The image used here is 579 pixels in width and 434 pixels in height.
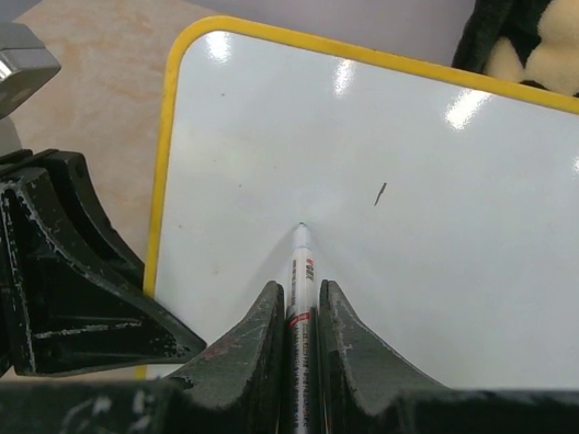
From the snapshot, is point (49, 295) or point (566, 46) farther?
point (566, 46)

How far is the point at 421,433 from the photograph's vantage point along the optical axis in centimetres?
3.4

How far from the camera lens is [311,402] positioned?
9.7cm

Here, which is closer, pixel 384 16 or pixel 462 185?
pixel 462 185

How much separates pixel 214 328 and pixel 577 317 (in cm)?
17.3

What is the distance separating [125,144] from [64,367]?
30.0 cm

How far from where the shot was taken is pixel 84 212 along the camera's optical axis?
24.1cm

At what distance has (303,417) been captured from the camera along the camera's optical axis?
93 mm

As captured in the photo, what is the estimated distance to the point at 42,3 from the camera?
0.626m

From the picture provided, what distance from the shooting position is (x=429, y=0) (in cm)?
51.2

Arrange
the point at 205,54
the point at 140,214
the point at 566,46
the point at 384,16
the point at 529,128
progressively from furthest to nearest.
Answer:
the point at 384,16
the point at 140,214
the point at 566,46
the point at 205,54
the point at 529,128

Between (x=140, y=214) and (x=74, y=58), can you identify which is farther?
(x=74, y=58)

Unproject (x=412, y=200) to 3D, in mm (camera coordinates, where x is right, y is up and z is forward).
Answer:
(54, 7, 206)

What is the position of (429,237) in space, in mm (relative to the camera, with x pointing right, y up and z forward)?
(63, -9, 209)

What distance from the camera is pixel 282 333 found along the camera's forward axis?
0.111 meters

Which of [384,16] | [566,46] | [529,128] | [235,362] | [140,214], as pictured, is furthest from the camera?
[384,16]

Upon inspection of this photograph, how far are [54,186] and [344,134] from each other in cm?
14.3

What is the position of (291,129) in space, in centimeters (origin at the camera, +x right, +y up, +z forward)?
(0.1, 3.8, 20.9)

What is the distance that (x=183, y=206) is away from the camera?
9.05 inches

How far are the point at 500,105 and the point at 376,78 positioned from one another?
5.1 centimetres

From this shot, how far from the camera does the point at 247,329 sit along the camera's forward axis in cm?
10.2

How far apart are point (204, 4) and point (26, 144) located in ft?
0.988

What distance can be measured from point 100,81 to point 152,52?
7.5cm
